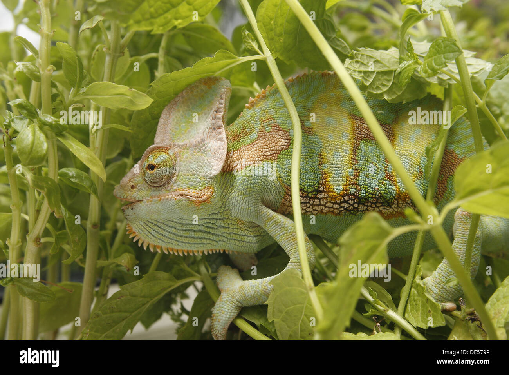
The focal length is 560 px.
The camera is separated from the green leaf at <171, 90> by 11 in.
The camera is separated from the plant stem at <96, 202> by 11 in.
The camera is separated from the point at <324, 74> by 12 in.
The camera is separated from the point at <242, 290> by 11 in.
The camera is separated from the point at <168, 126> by 11 in.
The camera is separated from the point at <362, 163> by 11 in.
